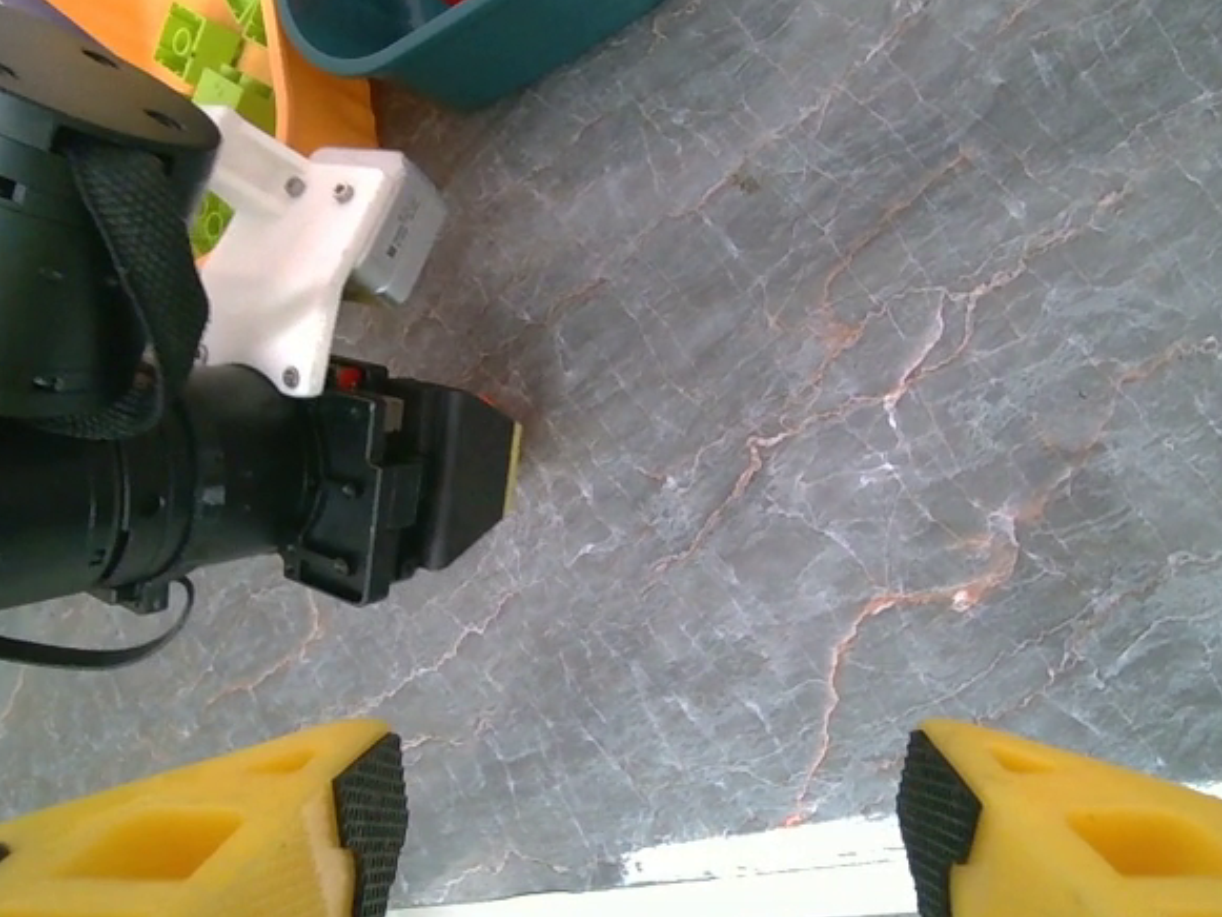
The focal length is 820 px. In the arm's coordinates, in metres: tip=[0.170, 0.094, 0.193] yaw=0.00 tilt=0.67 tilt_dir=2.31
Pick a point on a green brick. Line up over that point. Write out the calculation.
Green brick: at (192, 43)
Where the gripper would land: (929, 573)
Gap right in the image ≈ -0.333 m
Gap up in the image ≈ 0.239 m
Image right, in the arm's axes = (cos(yaw), sin(yaw)) = (cos(0.00), sin(0.00)) = (1.000, 0.000)
Image up, in the arm's axes = (-sin(yaw), cos(yaw)) = (0.000, 1.000)
Move = gap right × image right + gap up × image up = -0.333 × (1.000, 0.000) + 0.239 × (0.000, 1.000) = (-0.333, 0.239) m
Goal = tip + move = (0.170, 0.094) + (-0.333, 0.239) = (-0.163, 0.333) m
Length of the move = √((-0.333)² + 0.239²) = 0.410 m
Lined up already (within 0.02 m)? 0.410 ≥ 0.02, so no
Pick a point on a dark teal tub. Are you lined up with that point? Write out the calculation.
Dark teal tub: at (356, 17)
Where the gripper would land: (929, 573)
Gap right in the image ≈ -0.216 m
Gap up in the image ≈ 0.218 m
Image right, in the arm's axes = (cos(yaw), sin(yaw)) = (cos(0.00), sin(0.00)) = (1.000, 0.000)
Image up, in the arm's axes = (-sin(yaw), cos(yaw)) = (0.000, 1.000)
Move = gap right × image right + gap up × image up = -0.216 × (1.000, 0.000) + 0.218 × (0.000, 1.000) = (-0.216, 0.218) m
Goal = tip + move = (0.170, 0.094) + (-0.216, 0.218) = (-0.046, 0.312) m
Length of the move = √((-0.216)² + 0.218²) = 0.307 m
Lined up (within 0.02 m)? 0.307 ≥ 0.02, so no
